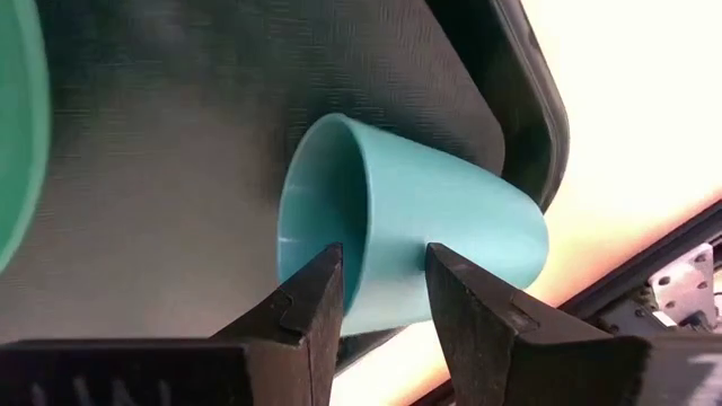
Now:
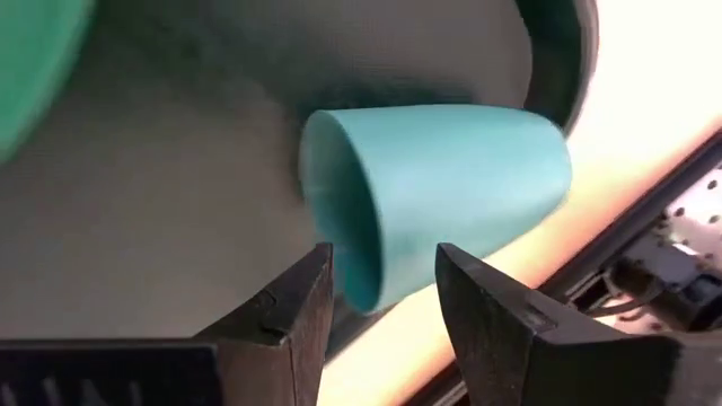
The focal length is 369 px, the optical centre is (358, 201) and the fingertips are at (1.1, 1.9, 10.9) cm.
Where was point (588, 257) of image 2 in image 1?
[570, 310]
